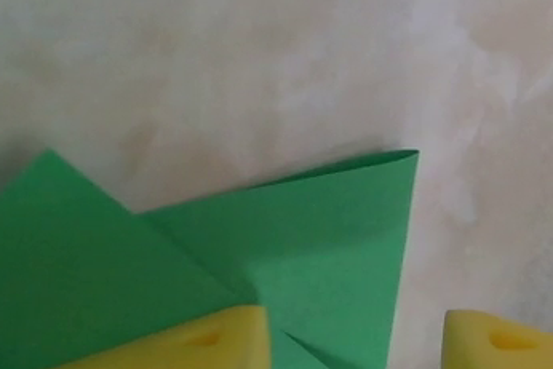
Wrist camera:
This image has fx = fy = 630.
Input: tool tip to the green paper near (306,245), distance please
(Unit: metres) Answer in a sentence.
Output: The gap between the jaw tips and the green paper near (306,245) is about 0.016m.
